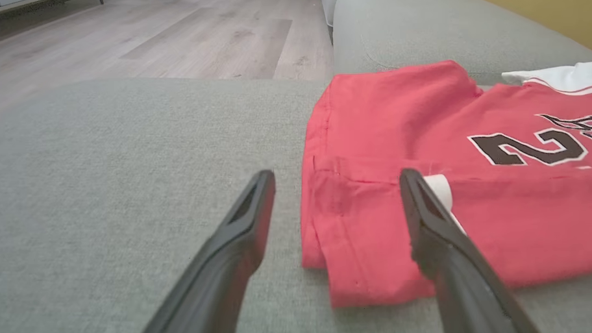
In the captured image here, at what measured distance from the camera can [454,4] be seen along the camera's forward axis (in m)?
0.843

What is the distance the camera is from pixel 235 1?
2.662m

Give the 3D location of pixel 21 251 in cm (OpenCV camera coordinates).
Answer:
(-14.6, 4.5, 18.4)

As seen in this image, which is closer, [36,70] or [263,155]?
[263,155]

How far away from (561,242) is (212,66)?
1.462m

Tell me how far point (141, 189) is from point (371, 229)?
148 millimetres

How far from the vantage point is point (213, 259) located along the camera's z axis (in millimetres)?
75

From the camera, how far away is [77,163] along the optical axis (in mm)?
245

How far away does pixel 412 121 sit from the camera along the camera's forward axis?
0.245 m

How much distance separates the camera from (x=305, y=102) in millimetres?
315

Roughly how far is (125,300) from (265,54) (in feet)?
5.102

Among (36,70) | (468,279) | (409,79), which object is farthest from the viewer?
(36,70)

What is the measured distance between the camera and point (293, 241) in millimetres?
177

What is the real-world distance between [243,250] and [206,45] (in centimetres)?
179.0

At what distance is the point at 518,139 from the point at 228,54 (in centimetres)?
152.4

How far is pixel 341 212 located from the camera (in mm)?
177

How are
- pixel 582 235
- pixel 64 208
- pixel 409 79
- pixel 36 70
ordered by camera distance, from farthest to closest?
pixel 36 70, pixel 409 79, pixel 64 208, pixel 582 235

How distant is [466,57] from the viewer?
535 millimetres

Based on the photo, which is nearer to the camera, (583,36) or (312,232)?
(312,232)

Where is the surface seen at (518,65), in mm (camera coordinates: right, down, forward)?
(403, -183, 521)

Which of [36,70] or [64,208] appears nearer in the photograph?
[64,208]

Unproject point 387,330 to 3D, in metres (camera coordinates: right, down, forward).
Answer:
(0.041, 0.073, 0.138)

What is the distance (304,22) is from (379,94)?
6.733 feet
